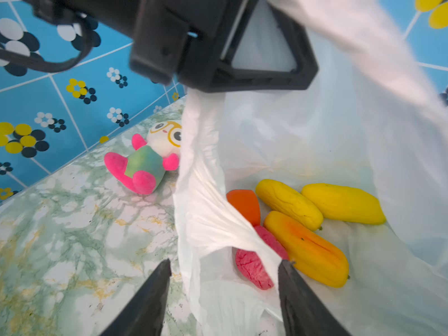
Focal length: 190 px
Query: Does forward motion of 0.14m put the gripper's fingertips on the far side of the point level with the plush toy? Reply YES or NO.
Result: NO
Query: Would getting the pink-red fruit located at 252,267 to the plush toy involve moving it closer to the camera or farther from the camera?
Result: farther
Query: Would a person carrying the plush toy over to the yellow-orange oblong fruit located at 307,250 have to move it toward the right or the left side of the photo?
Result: right
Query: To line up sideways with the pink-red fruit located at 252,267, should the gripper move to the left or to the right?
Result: right
